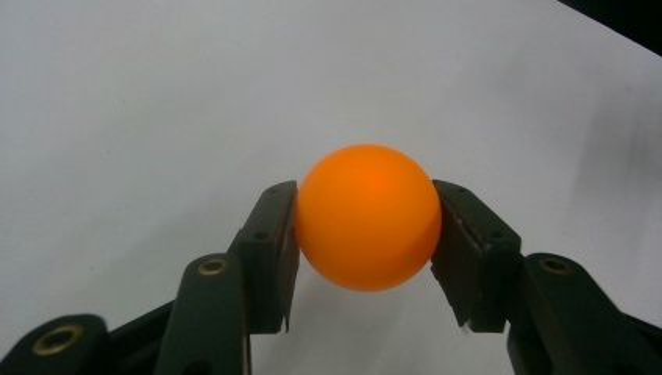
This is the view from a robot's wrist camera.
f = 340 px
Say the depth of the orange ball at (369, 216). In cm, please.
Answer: about 7.0 cm
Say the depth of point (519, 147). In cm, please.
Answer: about 21.7 cm
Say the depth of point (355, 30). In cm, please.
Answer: about 24.3 cm
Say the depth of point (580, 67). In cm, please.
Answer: about 28.1 cm
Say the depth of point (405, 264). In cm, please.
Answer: about 7.9 cm
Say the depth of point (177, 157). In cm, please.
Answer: about 16.3 cm
